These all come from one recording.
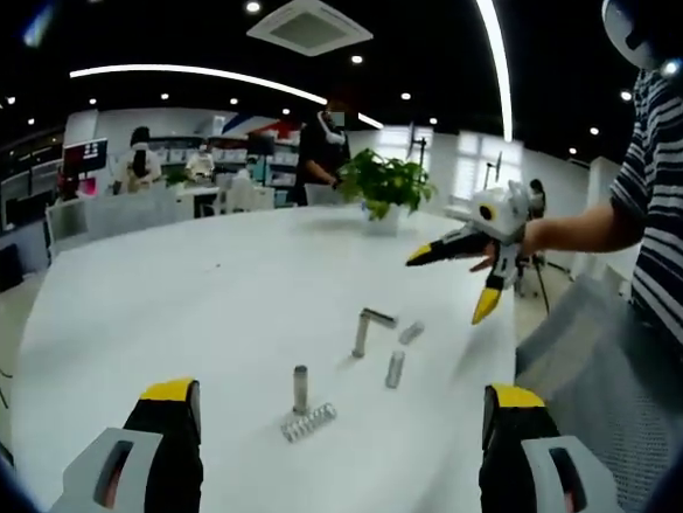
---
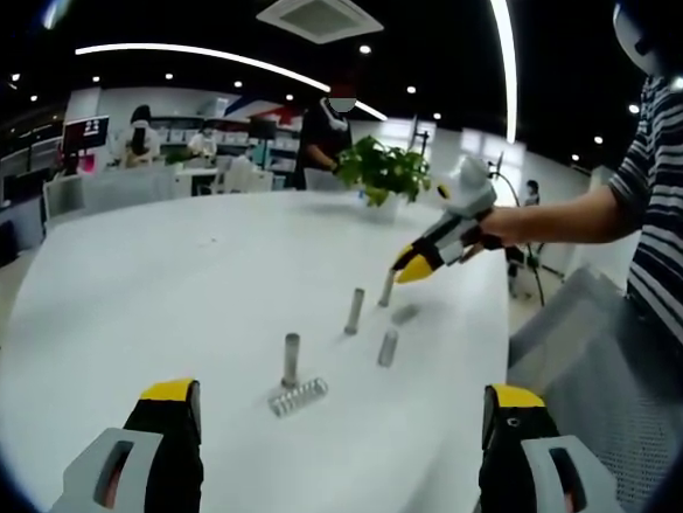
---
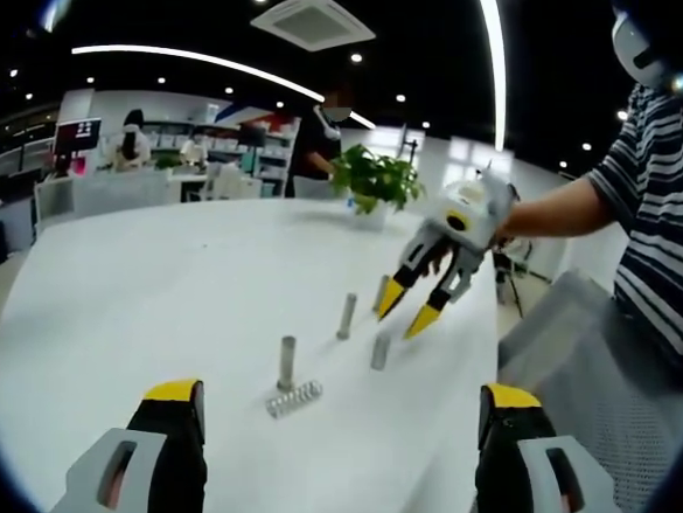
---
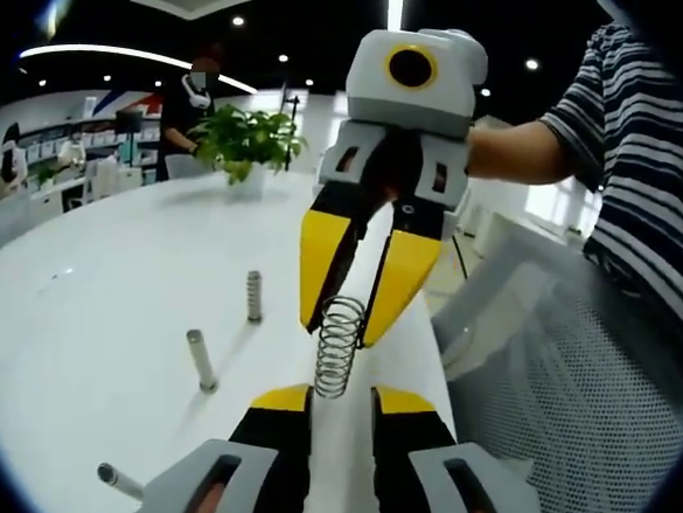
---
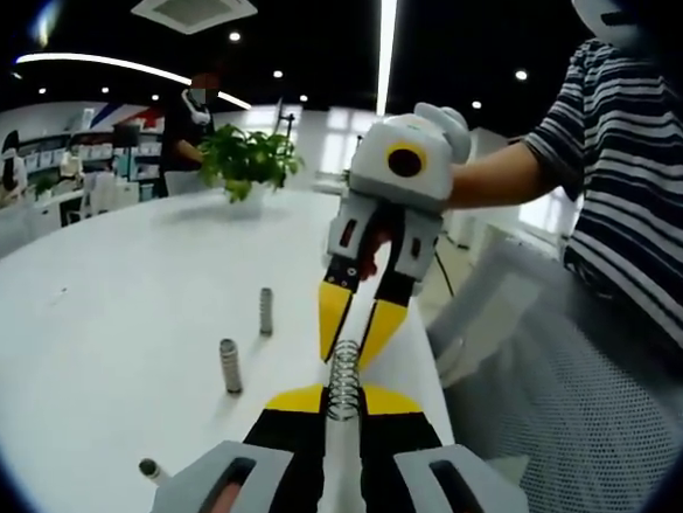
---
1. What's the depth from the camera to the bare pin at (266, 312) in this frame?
0.257 m
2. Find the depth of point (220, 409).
0.158 m
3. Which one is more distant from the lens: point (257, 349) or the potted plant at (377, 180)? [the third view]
the potted plant at (377, 180)
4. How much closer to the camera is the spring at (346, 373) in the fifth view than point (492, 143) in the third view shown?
3.575 m
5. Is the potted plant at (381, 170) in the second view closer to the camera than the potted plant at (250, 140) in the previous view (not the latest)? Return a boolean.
false
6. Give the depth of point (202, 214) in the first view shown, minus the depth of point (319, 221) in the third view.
1.673 m
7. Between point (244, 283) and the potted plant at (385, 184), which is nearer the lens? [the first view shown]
point (244, 283)
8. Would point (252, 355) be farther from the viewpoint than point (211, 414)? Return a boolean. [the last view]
true
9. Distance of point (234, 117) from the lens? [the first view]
4.155 m
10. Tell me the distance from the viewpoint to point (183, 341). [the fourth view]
0.193 m
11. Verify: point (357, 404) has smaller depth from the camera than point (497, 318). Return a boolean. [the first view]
true
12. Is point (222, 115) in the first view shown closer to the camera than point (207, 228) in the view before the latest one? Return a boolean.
false
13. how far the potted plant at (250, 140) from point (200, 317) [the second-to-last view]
0.654 m
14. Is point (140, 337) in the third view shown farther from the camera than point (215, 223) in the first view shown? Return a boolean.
false
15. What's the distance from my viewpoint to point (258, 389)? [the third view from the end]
0.191 m
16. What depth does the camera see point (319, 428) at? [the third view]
0.165 m
